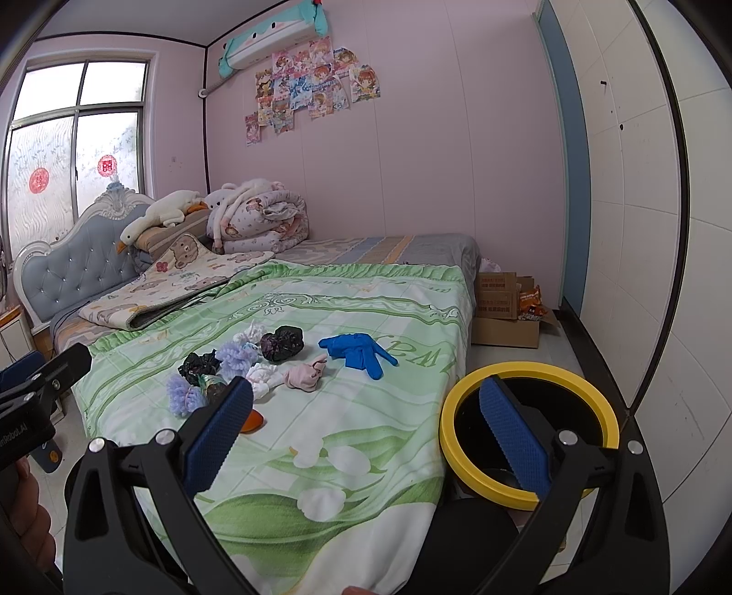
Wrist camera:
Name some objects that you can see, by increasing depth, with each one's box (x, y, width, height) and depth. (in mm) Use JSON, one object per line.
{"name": "purple mesh bath puff", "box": [167, 374, 41, 43], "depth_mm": 328}
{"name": "yellow-rimmed black bucket", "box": [440, 362, 179, 148], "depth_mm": 364}
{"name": "pink cloth", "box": [284, 355, 43, 37], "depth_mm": 394}
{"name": "black plastic bag", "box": [178, 350, 43, 36], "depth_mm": 417}
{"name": "purple mesh bath puff", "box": [215, 341, 44, 42], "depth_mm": 443}
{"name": "blue glove", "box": [318, 333, 80, 47], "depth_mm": 477}
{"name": "black plastic bag", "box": [260, 326, 44, 37], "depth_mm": 482}
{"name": "bear print blanket", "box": [78, 233, 196, 98], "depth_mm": 1397}
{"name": "cardboard box", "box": [476, 272, 42, 48], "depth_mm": 1434}
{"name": "cardboard box", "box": [471, 309, 88, 39], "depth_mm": 1456}
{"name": "white goose plush toy", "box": [117, 190, 84, 64], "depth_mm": 1567}
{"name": "cardboard box", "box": [517, 276, 18, 16], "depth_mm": 1587}

